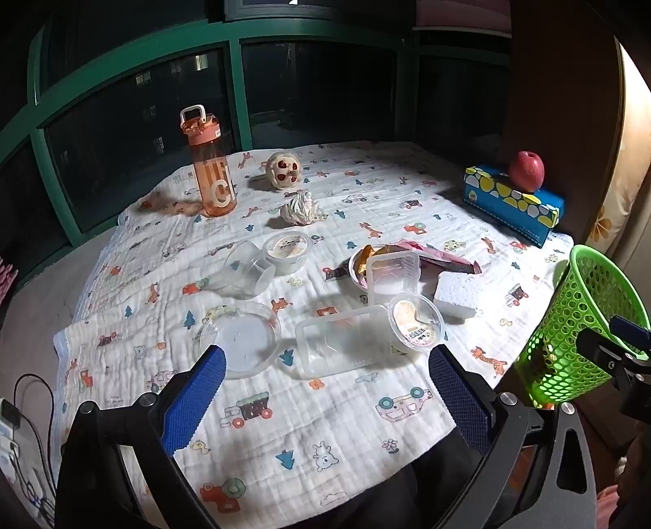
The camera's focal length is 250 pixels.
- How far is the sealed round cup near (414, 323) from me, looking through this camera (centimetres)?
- 25.2 centimetres.
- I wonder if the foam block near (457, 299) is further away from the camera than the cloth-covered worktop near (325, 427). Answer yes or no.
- Yes.
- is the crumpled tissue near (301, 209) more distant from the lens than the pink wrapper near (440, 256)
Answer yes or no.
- Yes.
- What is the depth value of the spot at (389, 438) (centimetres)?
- 18.1 centimetres.
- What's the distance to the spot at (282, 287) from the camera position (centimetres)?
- 33.0 centimetres.
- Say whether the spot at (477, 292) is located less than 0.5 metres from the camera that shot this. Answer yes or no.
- Yes.
